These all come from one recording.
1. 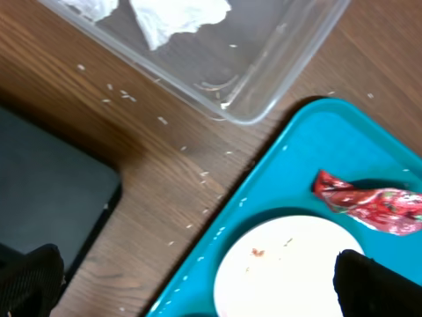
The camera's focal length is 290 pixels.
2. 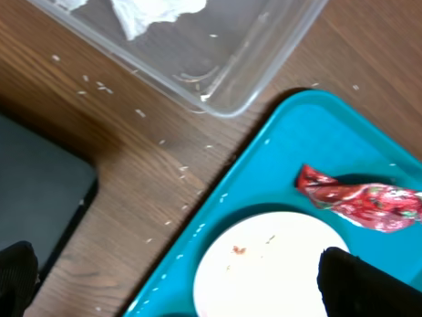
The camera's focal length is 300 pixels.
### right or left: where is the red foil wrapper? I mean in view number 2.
right

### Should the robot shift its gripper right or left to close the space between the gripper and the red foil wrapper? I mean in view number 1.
right

